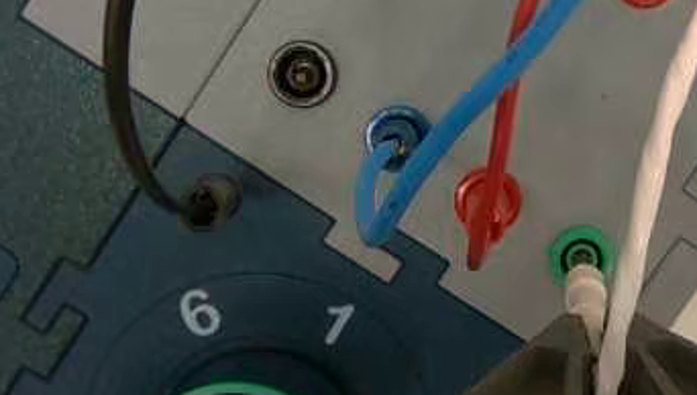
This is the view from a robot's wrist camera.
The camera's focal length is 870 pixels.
depth to the spot at x=70, y=308 (centimeters)	19.7
distance camera to the spot at x=636, y=33 (centimeters)	17.1
depth to the spot at x=306, y=37 (centimeters)	18.1
camera depth of the spot at x=190, y=133 (centimeters)	18.7
depth of the spot at x=345, y=318 (centimeters)	18.8
